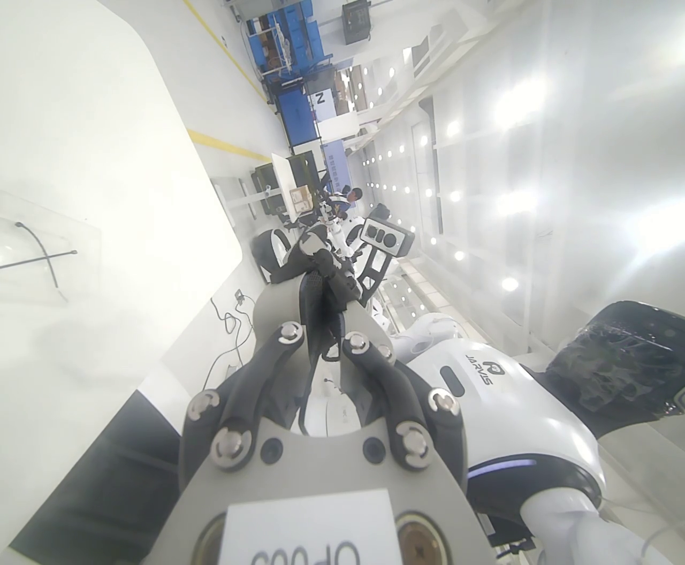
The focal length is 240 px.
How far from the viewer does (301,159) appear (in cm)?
305.5

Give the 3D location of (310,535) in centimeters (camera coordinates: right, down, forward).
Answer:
(-0.4, 5.0, 4.6)

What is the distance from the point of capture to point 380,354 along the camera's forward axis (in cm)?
8.8

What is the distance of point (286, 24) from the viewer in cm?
431.4

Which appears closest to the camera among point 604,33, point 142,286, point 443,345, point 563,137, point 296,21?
point 142,286

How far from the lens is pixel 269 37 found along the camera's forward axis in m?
4.409

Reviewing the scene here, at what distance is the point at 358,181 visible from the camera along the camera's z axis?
6588 millimetres

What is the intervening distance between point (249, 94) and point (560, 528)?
540.6 centimetres

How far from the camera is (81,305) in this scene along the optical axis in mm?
306

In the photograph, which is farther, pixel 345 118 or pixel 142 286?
pixel 345 118

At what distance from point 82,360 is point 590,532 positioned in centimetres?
65.6

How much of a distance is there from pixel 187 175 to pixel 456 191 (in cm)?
548.5

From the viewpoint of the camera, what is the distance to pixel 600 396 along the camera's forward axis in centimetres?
42.5

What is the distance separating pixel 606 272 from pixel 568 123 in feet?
5.989

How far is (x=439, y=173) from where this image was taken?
17.628 ft

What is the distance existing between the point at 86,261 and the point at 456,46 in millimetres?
5850

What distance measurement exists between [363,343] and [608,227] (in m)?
4.147

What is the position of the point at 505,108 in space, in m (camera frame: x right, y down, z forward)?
(2.643, -2.579, 3.585)

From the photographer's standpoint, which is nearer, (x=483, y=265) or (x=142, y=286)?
(x=142, y=286)

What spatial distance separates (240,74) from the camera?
3866 millimetres

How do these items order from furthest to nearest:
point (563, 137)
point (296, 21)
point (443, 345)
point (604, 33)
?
point (296, 21) → point (563, 137) → point (604, 33) → point (443, 345)

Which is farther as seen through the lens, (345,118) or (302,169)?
(345,118)

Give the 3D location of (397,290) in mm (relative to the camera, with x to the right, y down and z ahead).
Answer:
(1767, 250, 6146)
